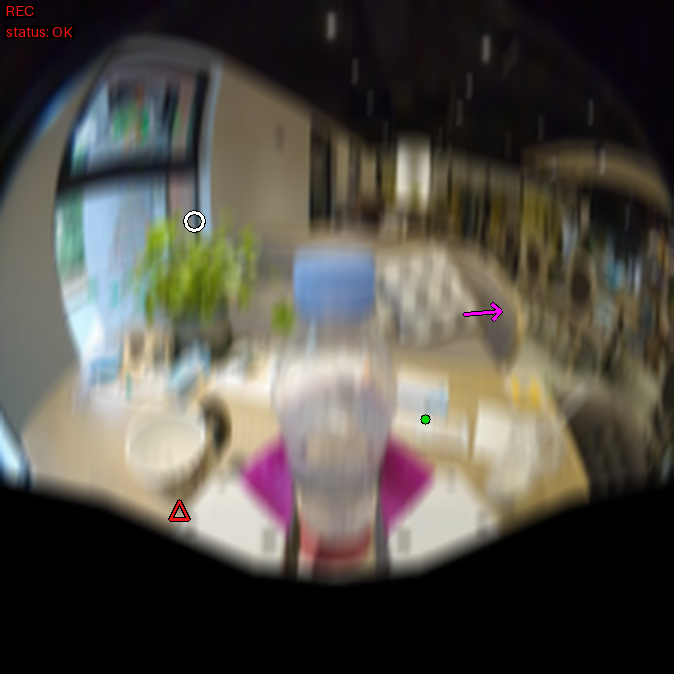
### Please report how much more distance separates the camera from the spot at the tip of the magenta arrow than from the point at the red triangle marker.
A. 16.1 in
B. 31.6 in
B. 31.6 in

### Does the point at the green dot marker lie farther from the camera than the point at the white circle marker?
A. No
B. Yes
A. No

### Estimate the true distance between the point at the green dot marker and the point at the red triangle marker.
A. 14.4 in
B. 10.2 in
A. 14.4 in

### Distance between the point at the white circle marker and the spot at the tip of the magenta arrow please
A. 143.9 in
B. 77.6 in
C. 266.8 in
B. 77.6 in

